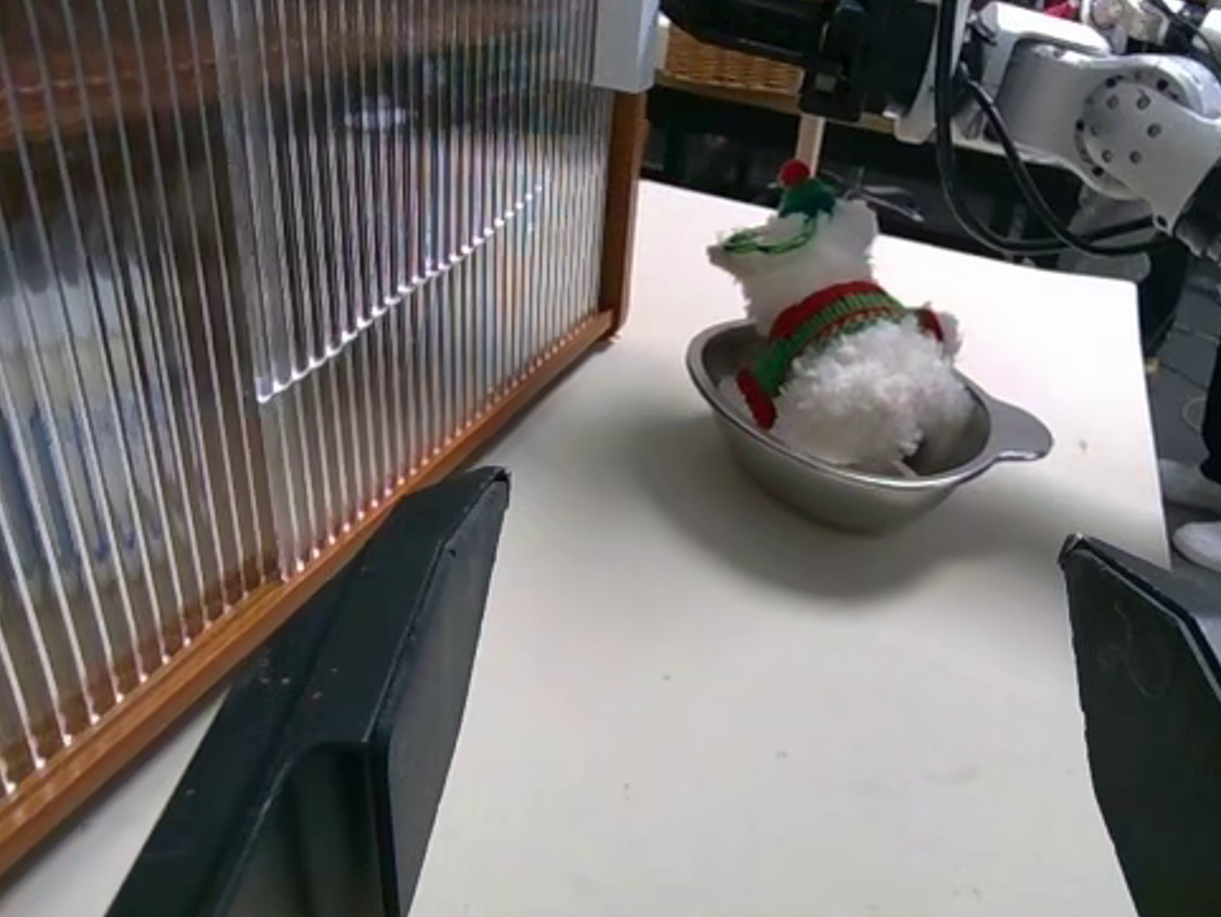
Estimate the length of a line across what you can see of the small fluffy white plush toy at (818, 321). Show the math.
True size ≈ 12.9 cm
Edges: (728, 237), (950, 445)
Size in pixels = √((950 - 728)² + (445 - 237)²) = 304 px
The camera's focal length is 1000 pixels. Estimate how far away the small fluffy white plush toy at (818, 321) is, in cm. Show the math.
Distance from the camera = focal length × true size / size in pixels = 1000 × 12.9 / 304 = 42.4 cm
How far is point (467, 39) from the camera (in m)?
0.306
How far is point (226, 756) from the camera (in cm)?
6.5
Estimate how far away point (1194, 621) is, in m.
0.084
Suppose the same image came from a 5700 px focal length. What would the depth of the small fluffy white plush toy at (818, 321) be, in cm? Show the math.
Distance from the camera = focal length × true size / size in pixels = 5700 × 12.9 / 304 = 241.9 cm
